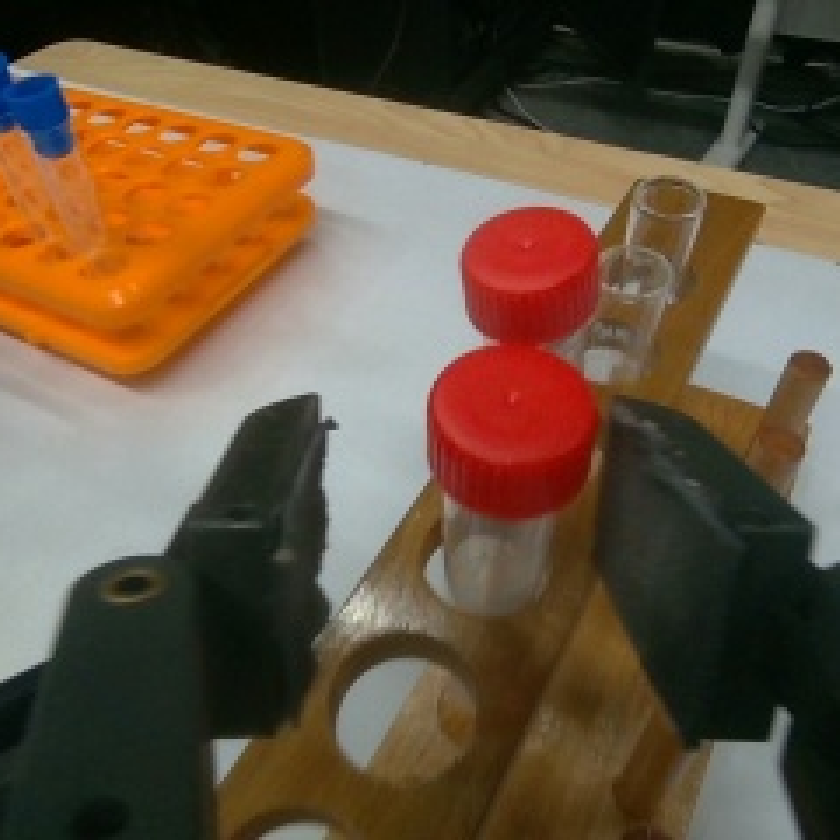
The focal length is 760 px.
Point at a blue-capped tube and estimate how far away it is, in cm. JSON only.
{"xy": [36, 96], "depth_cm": 21.7}
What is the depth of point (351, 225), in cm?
36.1
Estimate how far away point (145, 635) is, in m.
0.063
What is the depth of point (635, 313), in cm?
15.0
